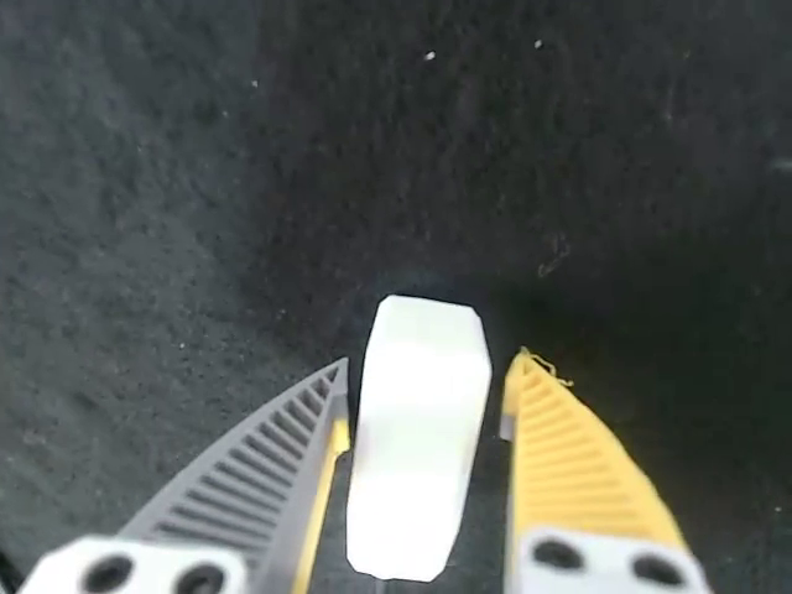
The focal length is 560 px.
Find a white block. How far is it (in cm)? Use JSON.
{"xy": [427, 370], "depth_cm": 10.1}
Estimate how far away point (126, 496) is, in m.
0.139
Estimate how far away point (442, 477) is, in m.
0.108
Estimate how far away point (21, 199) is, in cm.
11.9
